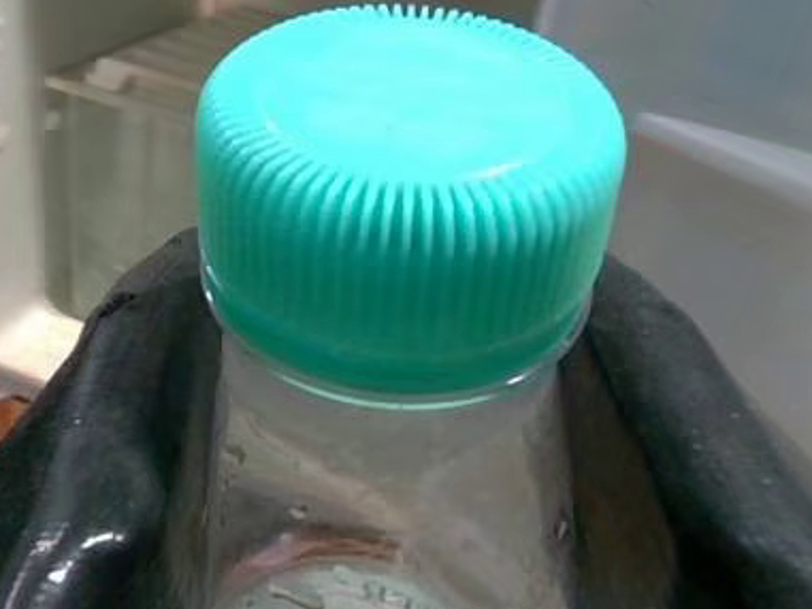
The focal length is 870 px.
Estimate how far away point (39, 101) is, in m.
0.68
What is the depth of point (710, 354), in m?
0.07
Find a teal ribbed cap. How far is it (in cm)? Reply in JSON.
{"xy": [410, 167], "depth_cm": 6.1}
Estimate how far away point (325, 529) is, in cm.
7.8
